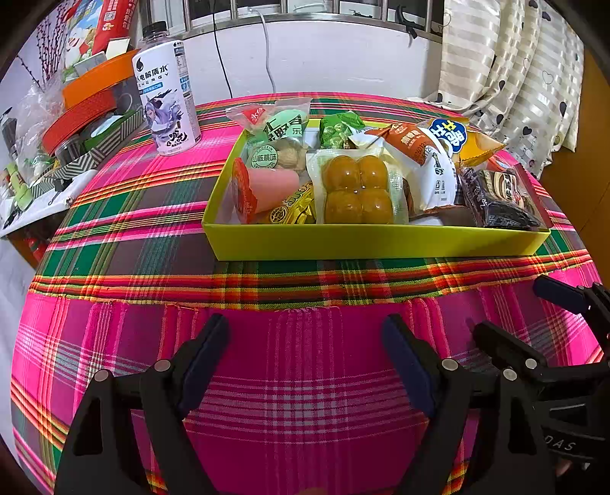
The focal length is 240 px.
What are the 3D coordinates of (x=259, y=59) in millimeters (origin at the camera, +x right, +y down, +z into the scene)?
(-123, -553, 482)

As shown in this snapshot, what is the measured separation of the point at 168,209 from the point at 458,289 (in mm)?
237

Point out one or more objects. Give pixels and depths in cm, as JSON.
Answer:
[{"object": "dark wrapped cake", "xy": [500, 198], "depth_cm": 12.2}, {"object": "yellow-green box", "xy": [374, 240], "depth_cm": 12.8}, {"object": "pink cup", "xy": [267, 187], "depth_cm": 14.3}, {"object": "white drink bottle", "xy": [168, 103], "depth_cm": 19.3}]

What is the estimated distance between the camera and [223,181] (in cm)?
15.2

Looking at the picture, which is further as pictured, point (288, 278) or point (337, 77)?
point (337, 77)

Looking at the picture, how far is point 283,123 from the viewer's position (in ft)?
0.54

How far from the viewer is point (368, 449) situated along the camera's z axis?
0.08 m

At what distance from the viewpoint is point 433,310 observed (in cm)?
12.2

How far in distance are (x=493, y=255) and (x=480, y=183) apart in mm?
60

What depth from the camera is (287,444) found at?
0.08 metres

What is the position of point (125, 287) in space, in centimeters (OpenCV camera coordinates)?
(-12.9, 2.3, 13.3)

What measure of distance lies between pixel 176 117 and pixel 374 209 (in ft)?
0.82

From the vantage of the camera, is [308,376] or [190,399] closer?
[190,399]

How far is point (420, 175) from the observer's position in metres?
0.12

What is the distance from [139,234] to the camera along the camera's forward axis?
16.4cm

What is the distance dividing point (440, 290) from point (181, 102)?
1.035 ft

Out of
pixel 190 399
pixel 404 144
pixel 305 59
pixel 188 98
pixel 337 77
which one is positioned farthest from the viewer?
pixel 337 77

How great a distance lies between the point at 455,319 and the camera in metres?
0.12
